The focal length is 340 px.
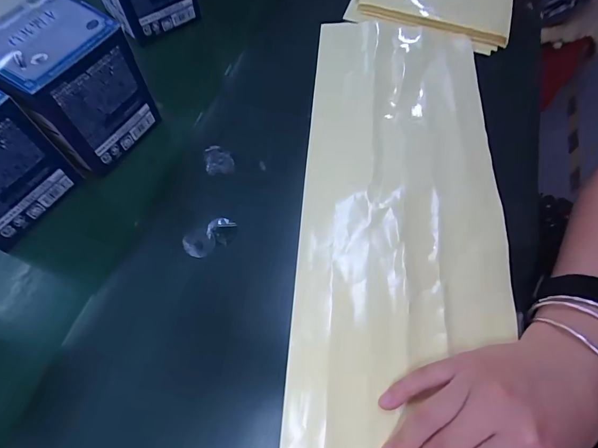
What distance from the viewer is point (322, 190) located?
0.666m

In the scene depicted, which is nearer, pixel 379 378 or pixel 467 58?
pixel 379 378

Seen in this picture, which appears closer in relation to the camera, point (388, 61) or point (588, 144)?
point (388, 61)

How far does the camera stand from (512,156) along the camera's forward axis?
48.0 centimetres

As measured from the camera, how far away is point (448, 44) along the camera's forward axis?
38.1cm

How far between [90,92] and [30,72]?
0.120 feet

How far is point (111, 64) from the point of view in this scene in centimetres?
25.3

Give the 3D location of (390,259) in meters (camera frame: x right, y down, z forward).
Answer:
(0.075, 0.029, 0.278)

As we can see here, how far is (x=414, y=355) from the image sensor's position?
0.282 m

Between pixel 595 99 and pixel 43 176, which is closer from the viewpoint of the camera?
pixel 43 176

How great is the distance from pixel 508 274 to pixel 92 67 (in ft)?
1.126

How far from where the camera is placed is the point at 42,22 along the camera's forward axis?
0.773 feet

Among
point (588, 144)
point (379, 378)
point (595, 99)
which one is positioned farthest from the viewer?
point (588, 144)

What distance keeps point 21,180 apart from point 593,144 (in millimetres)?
1521

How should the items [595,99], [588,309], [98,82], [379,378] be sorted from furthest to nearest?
[595,99] → [379,378] → [98,82] → [588,309]

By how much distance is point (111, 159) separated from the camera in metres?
0.292

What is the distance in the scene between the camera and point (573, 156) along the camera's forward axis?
1259mm

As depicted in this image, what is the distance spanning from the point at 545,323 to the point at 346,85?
1.130 ft

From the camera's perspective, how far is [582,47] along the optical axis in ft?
2.947

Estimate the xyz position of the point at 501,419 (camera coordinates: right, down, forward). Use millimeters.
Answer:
(110, 106, 184)

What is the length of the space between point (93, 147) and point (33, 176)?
1.83 inches

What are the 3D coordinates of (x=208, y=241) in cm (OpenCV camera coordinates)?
(-7.1, 1.4, 27.1)

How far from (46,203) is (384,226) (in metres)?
0.272
